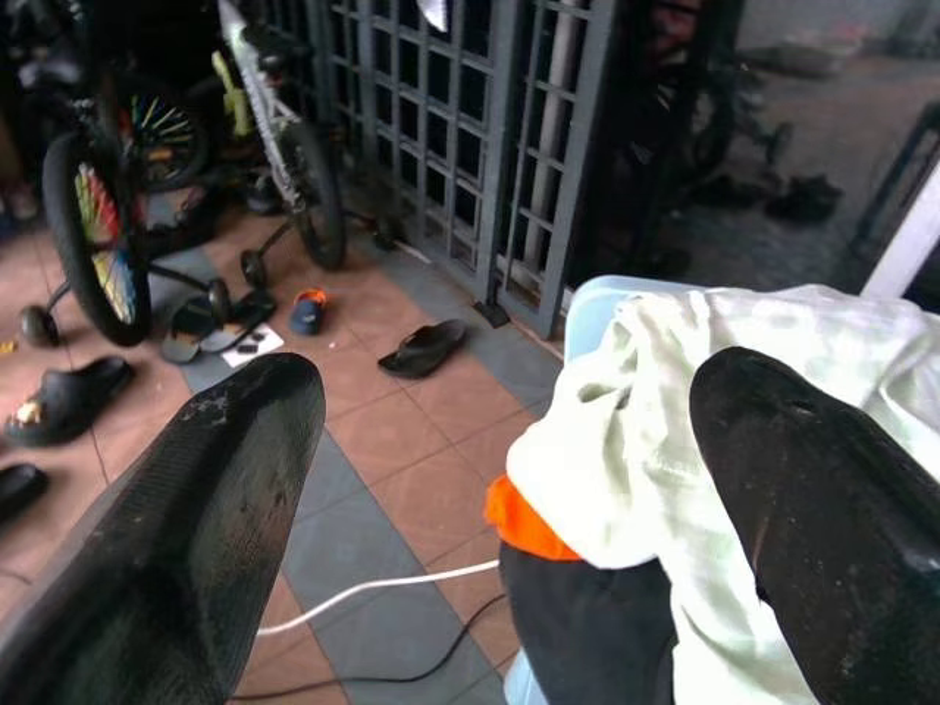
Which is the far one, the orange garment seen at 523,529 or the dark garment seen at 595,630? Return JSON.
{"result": "orange garment"}
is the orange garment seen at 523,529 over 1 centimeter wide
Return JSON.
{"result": true}
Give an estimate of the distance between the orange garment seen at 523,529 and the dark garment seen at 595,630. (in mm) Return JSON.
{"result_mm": 69}
